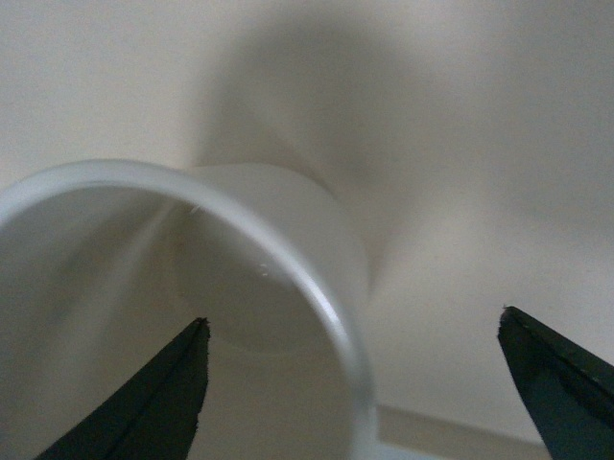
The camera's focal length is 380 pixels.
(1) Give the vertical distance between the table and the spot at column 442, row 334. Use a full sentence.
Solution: Relative to the table, the height of the spot at column 442, row 334 is 0.0 cm.
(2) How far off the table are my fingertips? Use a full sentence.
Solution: The fingertips are 5.2 cm off the table.
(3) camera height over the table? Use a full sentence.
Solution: The lens's height over the table is 14.3 cm.
